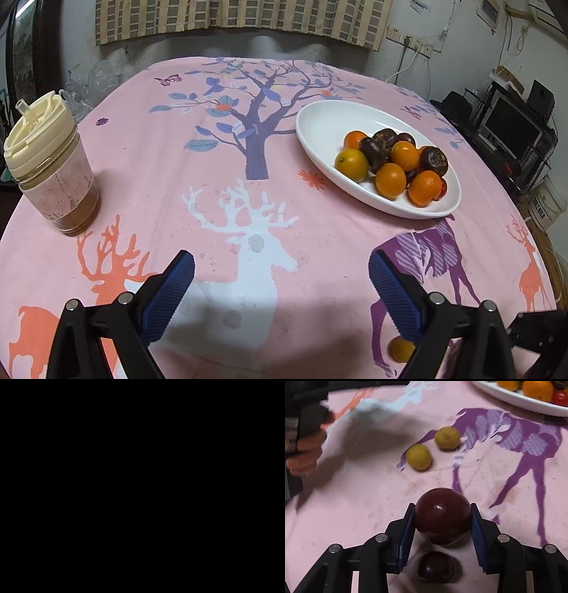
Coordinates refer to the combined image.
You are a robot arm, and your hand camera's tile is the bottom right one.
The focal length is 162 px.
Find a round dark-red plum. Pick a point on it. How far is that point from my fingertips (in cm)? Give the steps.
Where the fingertips would meet: at (444, 511), depth ≈ 12.9 cm
Round dark-red plum: at (442, 519), depth ≈ 9.3 cm
Ahead = object depth - fingertip depth = 9.3 - 12.9 = -3.6 cm
Right of the fingertips ≈ -0.2 cm
Down from the fingertips ≈ -0.5 cm
Distance = sqrt(ahead^2 + right^2 + down^2) = sqrt((-3.6)^2 + (-0.2)^2 + (-0.5)^2) = 3.6 cm
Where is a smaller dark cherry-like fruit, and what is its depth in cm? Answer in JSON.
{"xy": [435, 567], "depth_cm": 9.1}
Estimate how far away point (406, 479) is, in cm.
16.1
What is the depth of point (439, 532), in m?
0.093
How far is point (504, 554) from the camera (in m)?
0.065
